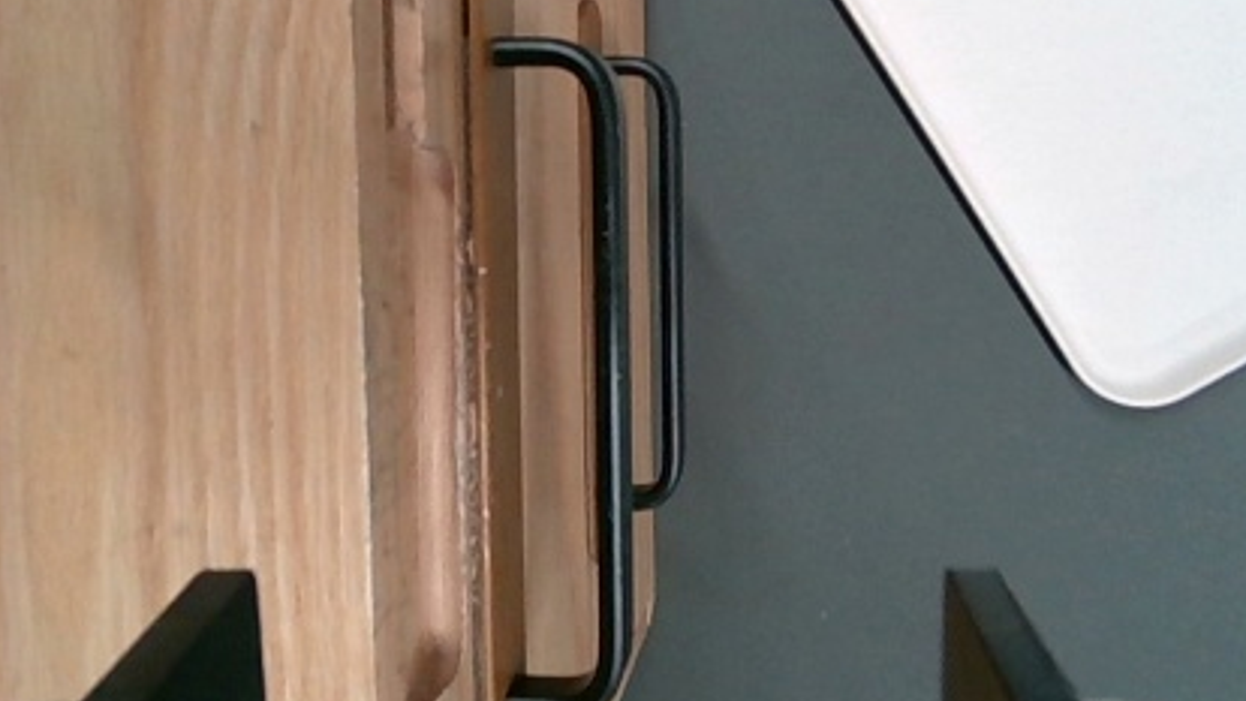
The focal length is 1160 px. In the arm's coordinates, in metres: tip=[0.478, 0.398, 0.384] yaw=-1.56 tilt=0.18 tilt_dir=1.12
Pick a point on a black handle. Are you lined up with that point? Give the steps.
Black handle: at (543, 696)
Where the gripper would land: (779, 261)
Gap right in the image ≈ -0.041 m
Gap up in the image ≈ -0.077 m
Image right, in the arm's axes = (cos(yaw), sin(yaw)) = (cos(-1.56), sin(-1.56)) = (0.011, -1.000)
Image up, in the arm's axes = (-sin(yaw), cos(yaw)) = (1.000, 0.011)
Move = gap right × image right + gap up × image up = -0.041 × (0.011, -1.000) + (-0.077) × (1.000, 0.011) = (-0.077, 0.040) m
Target = tip + move = (0.478, 0.398) + (-0.077, 0.040) = (0.401, 0.438) m
Length of the move = √((-0.077)² + 0.040²) = 0.087 m
Lined up (within 0.02 m)? 0.087 ≥ 0.02, so no
